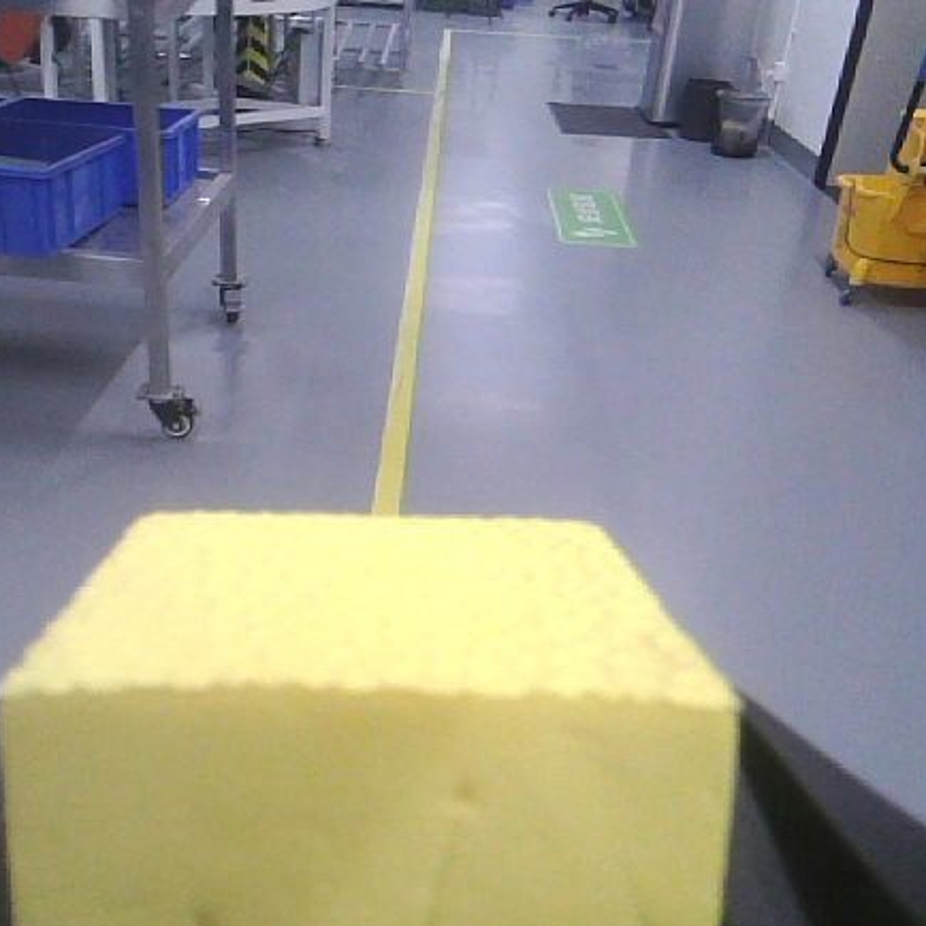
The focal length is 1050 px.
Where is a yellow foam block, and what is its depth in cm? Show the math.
Location: (365, 707)
Edge pixels: (3, 768), (735, 768)
Size in pixels = 735 - 3 = 732 px
Actual size ~ 5.1 cm
Depth = focal length * actual size / size in pixels = 1050 * 5.1 / 732 = 7.3 cm
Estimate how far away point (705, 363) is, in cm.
266.7
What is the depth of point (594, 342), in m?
2.760
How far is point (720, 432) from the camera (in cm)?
234.6
